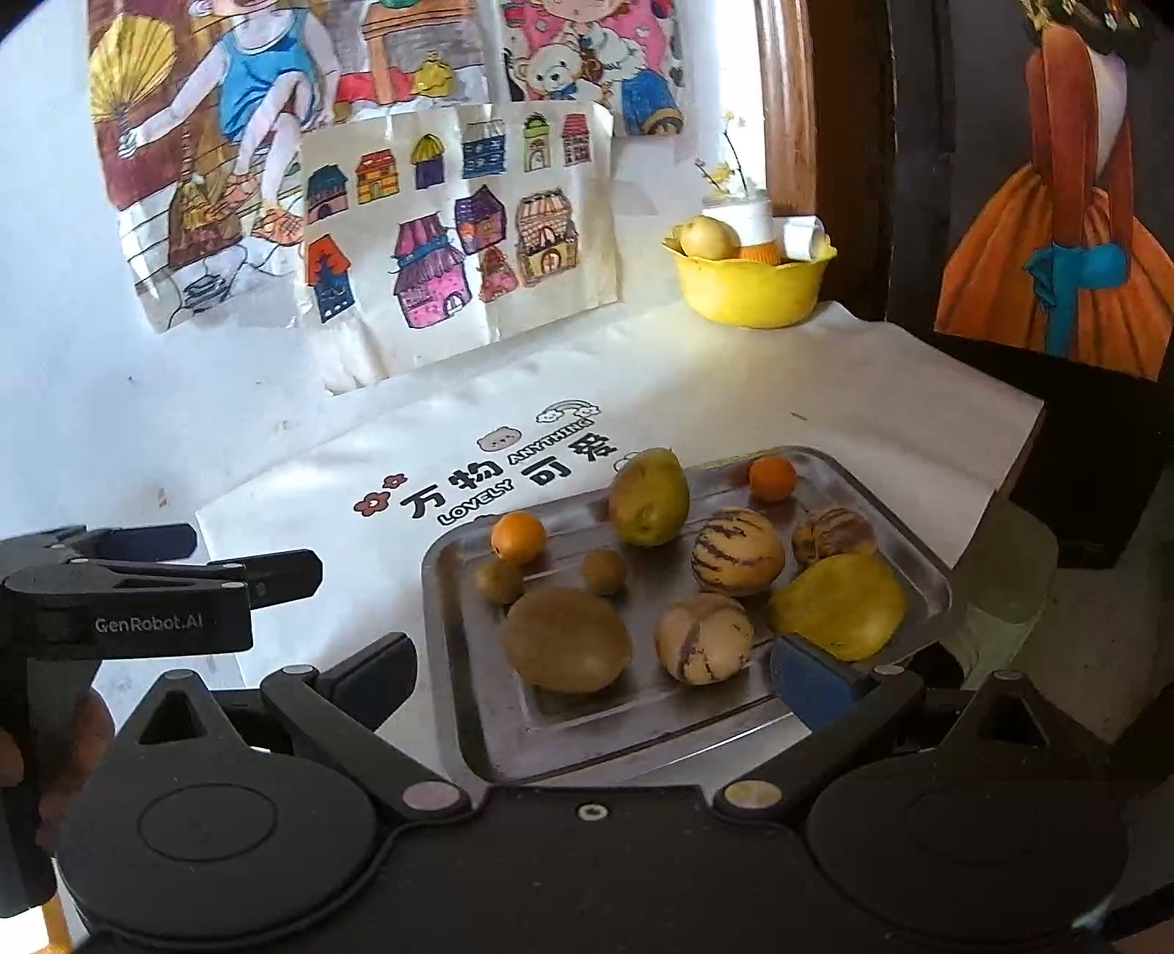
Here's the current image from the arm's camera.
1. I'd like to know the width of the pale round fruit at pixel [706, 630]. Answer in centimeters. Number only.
5
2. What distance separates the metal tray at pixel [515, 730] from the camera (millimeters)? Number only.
266
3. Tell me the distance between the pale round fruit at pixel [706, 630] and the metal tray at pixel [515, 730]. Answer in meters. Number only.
0.11
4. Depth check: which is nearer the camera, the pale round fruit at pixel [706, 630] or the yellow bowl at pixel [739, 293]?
pale round fruit
